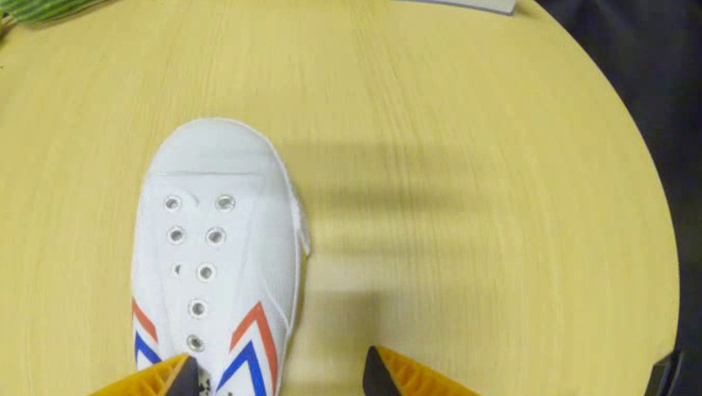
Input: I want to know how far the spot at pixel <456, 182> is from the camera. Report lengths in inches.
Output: I'd estimate 8 in.
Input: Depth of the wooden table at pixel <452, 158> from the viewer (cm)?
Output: About 22 cm.
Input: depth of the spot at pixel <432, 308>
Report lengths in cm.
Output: Roughly 18 cm.
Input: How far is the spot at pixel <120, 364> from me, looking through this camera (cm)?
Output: The depth is 15 cm.
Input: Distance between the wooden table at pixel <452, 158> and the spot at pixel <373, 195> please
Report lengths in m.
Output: approx 0.06 m
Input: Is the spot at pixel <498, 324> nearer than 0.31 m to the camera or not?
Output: Yes
